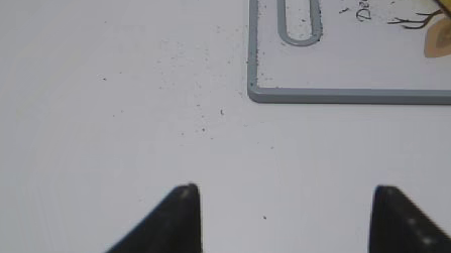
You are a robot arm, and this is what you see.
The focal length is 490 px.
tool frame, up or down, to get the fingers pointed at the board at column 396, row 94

Go down.

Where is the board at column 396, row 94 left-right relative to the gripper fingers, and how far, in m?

0.095 meters right, approximately.

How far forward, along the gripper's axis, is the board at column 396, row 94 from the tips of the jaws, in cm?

28.5 centimeters.

